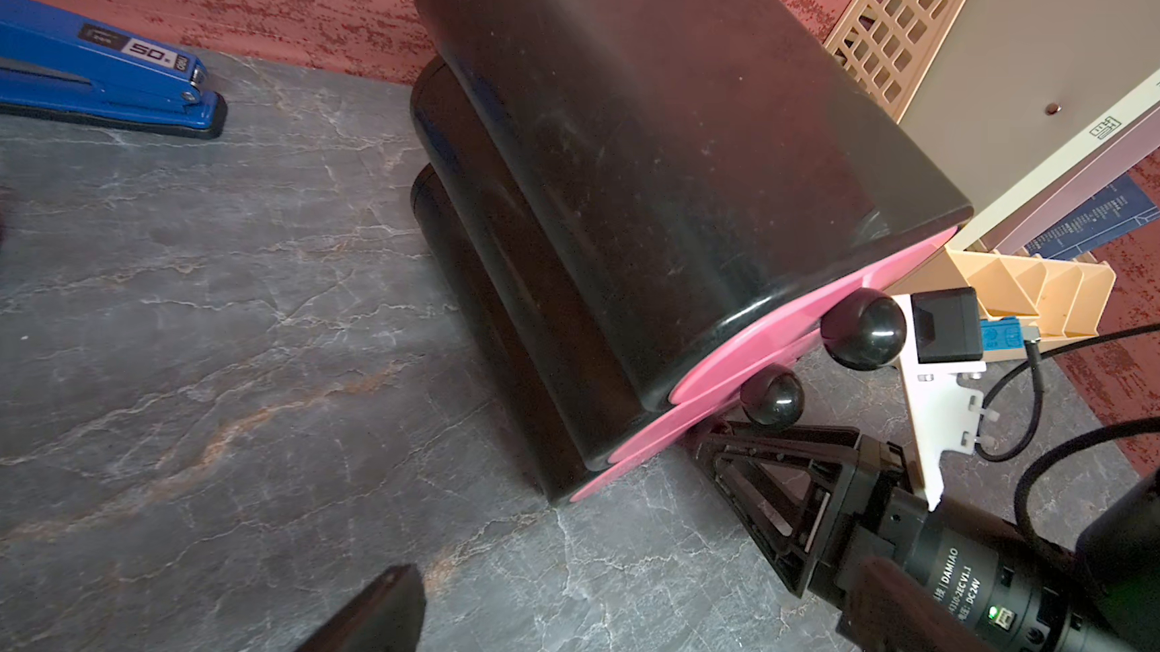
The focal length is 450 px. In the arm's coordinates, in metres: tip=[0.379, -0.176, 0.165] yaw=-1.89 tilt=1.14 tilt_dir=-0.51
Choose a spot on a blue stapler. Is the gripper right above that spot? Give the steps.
Blue stapler: pixel (134, 97)
Going straight down, the gripper lands at: (510, 639)
Error right in the image ≈ -0.253 m
Error up in the image ≈ 0.237 m
Image right, in the arm's axes = (cos(yaw), sin(yaw)) = (cos(-1.89), sin(-1.89)) = (-0.314, -0.949)
Image up, in the arm's axes = (-sin(yaw), cos(yaw)) = (0.949, -0.314)
Move = error right × image right + error up × image up = -0.253 × (-0.314, -0.949) + 0.237 × (0.949, -0.314) = (0.304, 0.166) m
Target = tip + move = (0.379, -0.176) + (0.304, 0.166) = (0.683, -0.010) m
Distance to move = √(0.304² + 0.166²) = 0.346 m
Lined up (within 0.02 m)? 0.346 ≥ 0.02, so no
